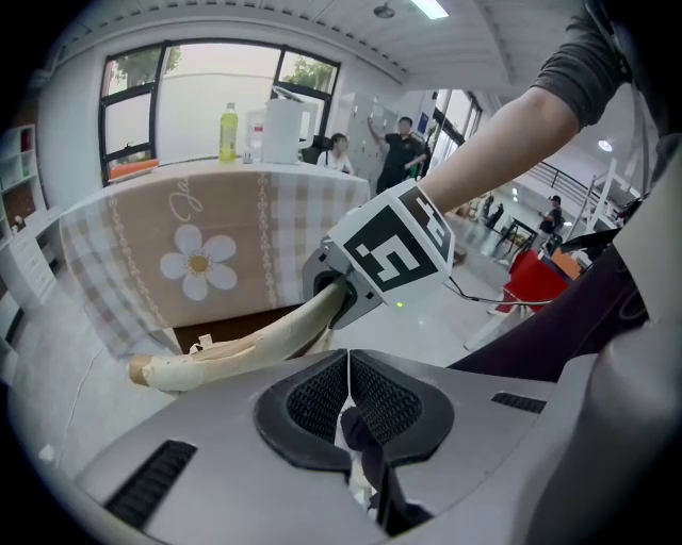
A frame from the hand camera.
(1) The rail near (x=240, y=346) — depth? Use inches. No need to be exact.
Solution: It's 4 in away.
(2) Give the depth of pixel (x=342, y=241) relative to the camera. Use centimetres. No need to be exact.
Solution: I'd estimate 13 cm.
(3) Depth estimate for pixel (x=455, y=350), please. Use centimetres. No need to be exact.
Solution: Close to 90 cm.
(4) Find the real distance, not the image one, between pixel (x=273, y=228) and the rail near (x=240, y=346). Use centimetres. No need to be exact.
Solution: roughly 31 cm
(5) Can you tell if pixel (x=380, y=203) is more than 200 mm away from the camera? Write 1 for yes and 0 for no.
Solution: 0
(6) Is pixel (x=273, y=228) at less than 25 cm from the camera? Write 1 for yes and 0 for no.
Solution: 0
